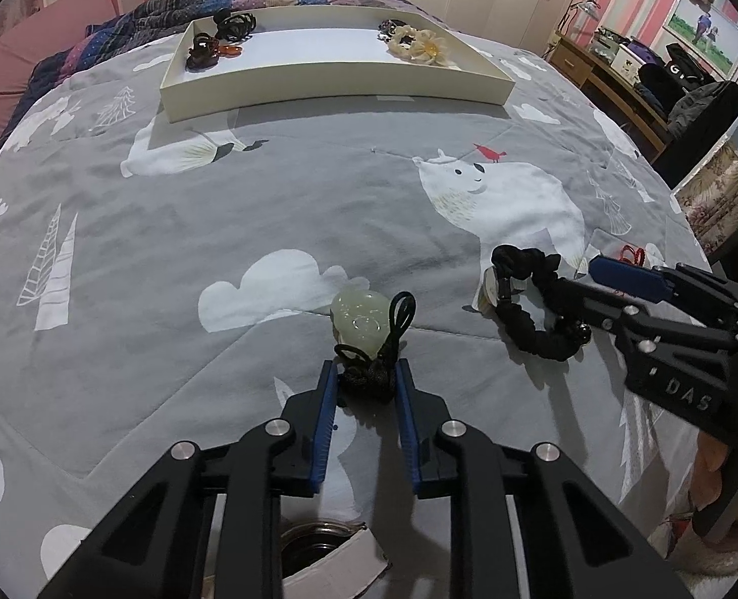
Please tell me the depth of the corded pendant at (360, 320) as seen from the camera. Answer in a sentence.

It's about 14 centimetres away.

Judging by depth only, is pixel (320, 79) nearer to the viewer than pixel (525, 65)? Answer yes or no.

Yes

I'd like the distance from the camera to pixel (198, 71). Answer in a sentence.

It's roughly 22 centimetres from the lens.

